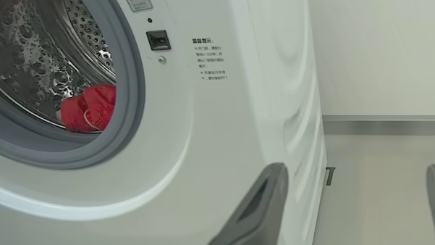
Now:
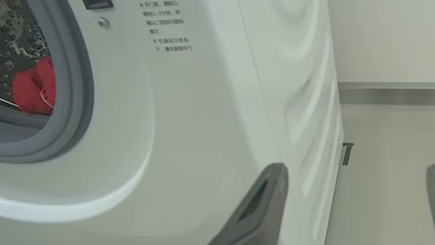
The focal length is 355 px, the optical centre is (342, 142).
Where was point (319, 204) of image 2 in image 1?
[307, 213]
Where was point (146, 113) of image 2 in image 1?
[184, 126]
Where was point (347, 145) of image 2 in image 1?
[330, 169]
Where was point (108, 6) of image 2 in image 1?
[167, 48]
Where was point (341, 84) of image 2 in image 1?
[325, 116]
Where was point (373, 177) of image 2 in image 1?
[353, 195]
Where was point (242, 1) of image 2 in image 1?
[259, 46]
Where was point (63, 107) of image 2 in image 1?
[117, 122]
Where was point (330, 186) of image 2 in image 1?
[316, 201]
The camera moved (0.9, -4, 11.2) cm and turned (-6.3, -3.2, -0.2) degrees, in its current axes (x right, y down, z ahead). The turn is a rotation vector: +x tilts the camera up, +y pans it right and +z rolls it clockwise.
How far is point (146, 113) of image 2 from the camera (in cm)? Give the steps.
Match in image 1: (184, 126)
Lens distortion: small
Without the rotation = (184, 126) rotated by (6.3, 3.2, 0.2) degrees = (206, 87)
Parallax in x = 206 - 146 = 60 px
Pixels from centre = 206 - 342 = -136 px
Depth = (focal length * move right - pixels from centre * move ahead) / parallax = (355 * 0.9 - (-136) * 11.2) / 60 = (319.5 - (-1523.2)) / 60 = 1842.7 / 60 = 30.7 cm
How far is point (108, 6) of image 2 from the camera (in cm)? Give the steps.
Match in image 1: (167, 48)
Lens distortion: small
Without the rotation = (167, 48) rotated by (6.3, 3.2, 0.2) degrees = (186, 7)
Parallax in x = 186 - 108 = 78 px
Pixels from centre = 186 - 342 = -156 px
Depth = (focal length * move right - pixels from centre * move ahead) / parallax = (355 * 0.9 - (-156) * 11.2) / 78 = (319.5 - (-1747.2)) / 78 = 2066.7 / 78 = 26.5 cm
